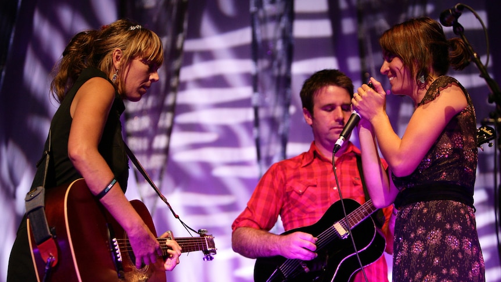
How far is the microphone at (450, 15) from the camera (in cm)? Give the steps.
Opposite edges: (439, 19), (464, 7)
Physical span across the line of sight ≈ 6.4 cm
Span in the image = √((464 − 439)² + (19 − 7)²) = 28 px
Focal length ≈ 1940 px
Distance from the camera = focal length × physical span / span in the image = 1940 × 6.4 / 28 = 443.4 cm
